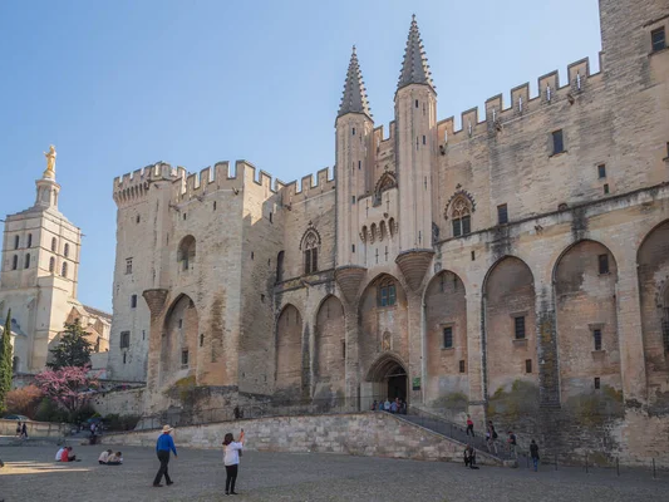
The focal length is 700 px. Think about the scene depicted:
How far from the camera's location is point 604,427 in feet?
76.0

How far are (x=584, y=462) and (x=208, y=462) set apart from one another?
12.2 m

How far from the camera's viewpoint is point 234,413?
108 ft

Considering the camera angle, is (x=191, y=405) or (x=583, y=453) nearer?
(x=583, y=453)

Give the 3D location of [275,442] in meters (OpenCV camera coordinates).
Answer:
(-2.36, 7.67, 28.20)

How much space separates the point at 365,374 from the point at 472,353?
6.05 meters

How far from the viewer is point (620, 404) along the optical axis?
908 inches

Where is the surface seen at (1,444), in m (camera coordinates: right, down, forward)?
(-13.62, 7.94, 28.80)

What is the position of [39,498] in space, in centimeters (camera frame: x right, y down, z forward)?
(-511, 429, 1218)

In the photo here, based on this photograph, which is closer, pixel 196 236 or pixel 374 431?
pixel 374 431

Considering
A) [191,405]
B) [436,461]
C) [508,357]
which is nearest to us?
[436,461]

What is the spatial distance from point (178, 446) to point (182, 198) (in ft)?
46.6

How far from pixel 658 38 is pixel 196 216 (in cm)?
2360

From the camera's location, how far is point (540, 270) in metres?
25.9

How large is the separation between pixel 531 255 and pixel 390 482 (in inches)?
519

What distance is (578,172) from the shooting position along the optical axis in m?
26.8

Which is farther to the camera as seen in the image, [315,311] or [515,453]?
[315,311]

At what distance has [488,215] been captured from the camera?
2935cm

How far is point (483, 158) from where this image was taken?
3008cm

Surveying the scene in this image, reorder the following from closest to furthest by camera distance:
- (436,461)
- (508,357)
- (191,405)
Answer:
(436,461), (508,357), (191,405)

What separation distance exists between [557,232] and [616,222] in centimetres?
224

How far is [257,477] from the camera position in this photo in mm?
16483

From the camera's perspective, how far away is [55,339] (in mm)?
57199
